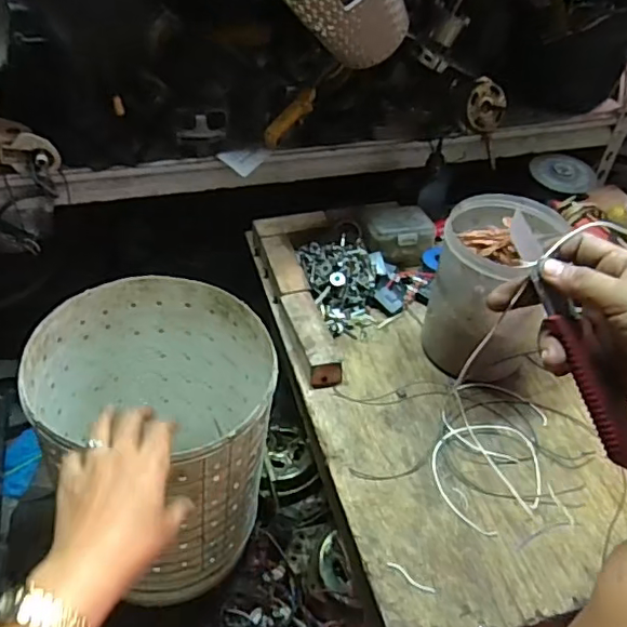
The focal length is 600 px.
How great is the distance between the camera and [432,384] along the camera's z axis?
71.2 cm

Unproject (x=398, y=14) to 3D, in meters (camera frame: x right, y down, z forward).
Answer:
(0.095, -0.336, 0.677)

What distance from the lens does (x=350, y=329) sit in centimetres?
77.2

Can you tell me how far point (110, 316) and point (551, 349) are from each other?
1.785 ft

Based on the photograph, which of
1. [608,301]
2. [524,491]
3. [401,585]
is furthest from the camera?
[524,491]

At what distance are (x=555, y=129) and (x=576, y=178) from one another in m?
0.163

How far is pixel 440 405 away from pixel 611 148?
0.659 meters

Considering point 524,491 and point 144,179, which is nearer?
point 524,491

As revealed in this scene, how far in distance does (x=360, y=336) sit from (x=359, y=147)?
322 millimetres

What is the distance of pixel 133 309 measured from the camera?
2.448 feet

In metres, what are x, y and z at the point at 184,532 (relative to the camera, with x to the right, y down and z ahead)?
(-0.141, 0.239, 0.657)

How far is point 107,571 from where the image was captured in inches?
15.02

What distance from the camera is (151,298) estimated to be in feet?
2.429

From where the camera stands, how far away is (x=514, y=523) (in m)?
0.596

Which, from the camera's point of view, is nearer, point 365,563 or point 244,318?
point 365,563

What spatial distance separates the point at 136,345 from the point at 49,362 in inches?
5.22

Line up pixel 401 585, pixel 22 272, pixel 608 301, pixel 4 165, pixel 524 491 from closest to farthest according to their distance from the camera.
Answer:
1. pixel 608 301
2. pixel 401 585
3. pixel 524 491
4. pixel 4 165
5. pixel 22 272

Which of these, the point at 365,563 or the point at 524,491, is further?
the point at 524,491

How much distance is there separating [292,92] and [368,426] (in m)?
0.490

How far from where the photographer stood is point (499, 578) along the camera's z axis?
1.821ft

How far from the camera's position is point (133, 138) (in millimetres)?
854

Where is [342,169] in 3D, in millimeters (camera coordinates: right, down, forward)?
(44, -223, 930)

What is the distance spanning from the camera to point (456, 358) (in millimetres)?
696
